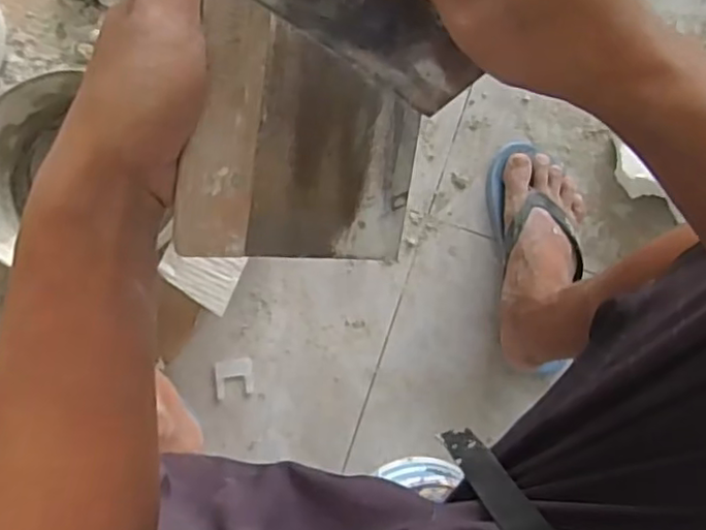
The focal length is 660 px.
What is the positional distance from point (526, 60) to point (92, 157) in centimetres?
17.4

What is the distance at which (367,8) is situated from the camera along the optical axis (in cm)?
28.2

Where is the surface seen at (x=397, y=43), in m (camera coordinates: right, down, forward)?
(0.022, -0.102, 0.295)

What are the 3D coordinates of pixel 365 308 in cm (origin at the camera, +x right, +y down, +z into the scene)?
(1.8, 4.7, 74.0)

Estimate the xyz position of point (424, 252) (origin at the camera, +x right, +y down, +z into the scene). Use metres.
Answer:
(0.084, -0.015, 0.739)

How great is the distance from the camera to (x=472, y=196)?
0.737 m

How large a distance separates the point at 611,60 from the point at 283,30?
0.494 feet

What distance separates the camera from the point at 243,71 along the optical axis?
295mm

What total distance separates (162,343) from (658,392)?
523mm

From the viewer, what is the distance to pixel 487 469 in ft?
1.446

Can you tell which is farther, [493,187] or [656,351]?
[493,187]

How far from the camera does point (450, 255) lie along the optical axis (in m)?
0.740

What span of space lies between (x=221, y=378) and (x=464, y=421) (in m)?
0.269

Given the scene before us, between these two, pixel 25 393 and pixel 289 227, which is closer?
pixel 25 393

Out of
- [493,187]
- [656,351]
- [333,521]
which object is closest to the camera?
[656,351]

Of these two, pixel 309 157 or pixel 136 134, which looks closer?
pixel 136 134

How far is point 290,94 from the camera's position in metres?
0.312

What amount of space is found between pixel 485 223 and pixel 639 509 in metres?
0.418

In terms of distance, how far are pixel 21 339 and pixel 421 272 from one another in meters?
0.496

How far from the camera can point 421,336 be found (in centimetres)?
73.6

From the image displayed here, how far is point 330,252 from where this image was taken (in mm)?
347

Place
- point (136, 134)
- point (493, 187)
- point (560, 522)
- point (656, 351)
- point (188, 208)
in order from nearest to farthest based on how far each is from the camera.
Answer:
1. point (136, 134)
2. point (188, 208)
3. point (656, 351)
4. point (560, 522)
5. point (493, 187)

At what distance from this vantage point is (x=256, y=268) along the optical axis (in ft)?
2.443
